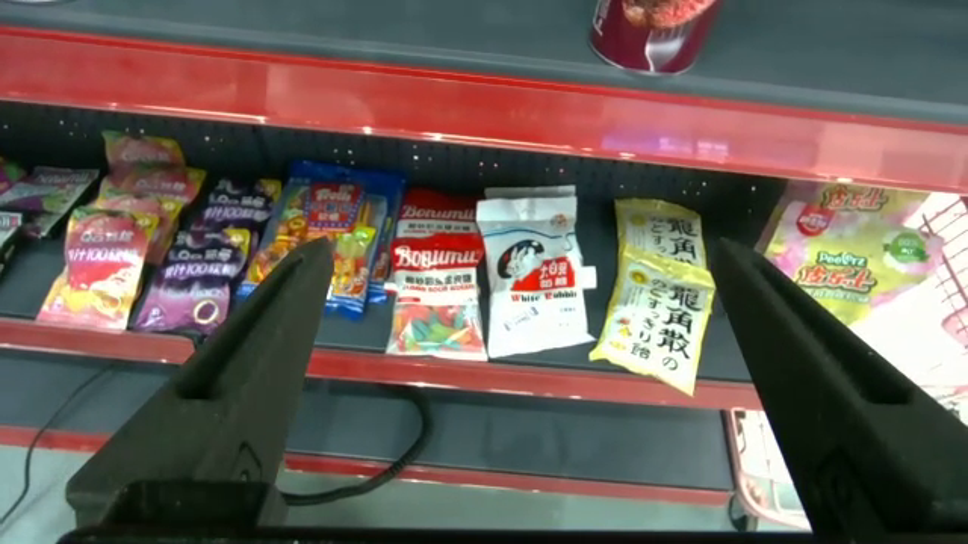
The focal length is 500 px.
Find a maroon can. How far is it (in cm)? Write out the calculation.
Location: (654, 30)
Opposite edges: (590, 37), (705, 37)
Apparent span = 705 - 590 = 115 px
Real span: about 6.2 cm
Depth = focal length * real span / apparent span = 500 * 6.2 / 115 = 27.0 cm
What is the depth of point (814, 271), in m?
0.586
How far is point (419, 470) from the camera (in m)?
0.932
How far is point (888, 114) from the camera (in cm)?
28.5
